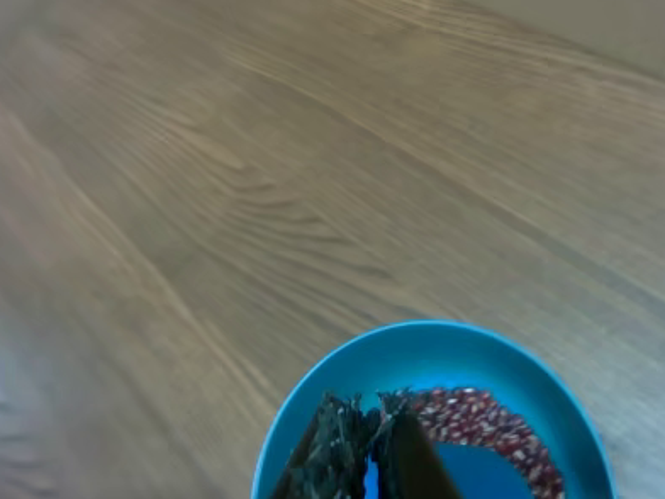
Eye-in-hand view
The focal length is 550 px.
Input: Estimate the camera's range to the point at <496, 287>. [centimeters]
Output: It's 38.1 cm away.
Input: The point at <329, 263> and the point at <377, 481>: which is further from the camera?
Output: The point at <329, 263> sits farther back.
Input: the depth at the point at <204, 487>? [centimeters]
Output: Around 39.4 cm.
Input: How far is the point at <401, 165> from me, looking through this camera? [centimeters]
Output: Looks like 45.3 cm.
